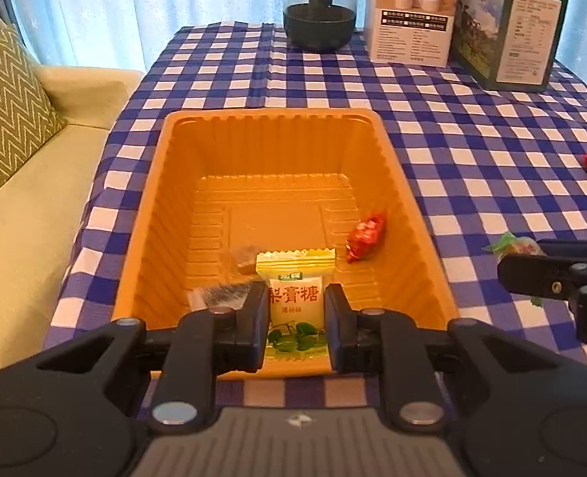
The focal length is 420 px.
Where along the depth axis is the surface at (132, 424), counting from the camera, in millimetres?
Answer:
60 millimetres
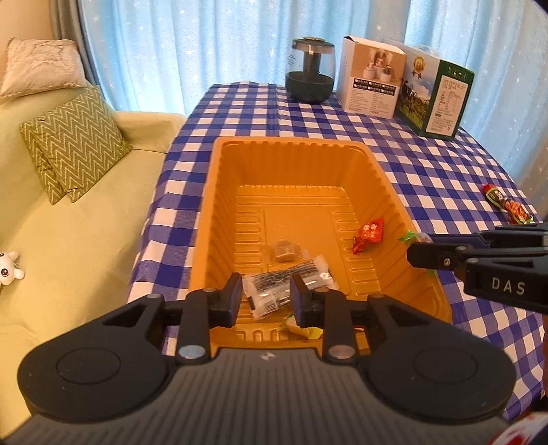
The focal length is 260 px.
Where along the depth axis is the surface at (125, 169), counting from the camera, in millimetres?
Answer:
942 millimetres
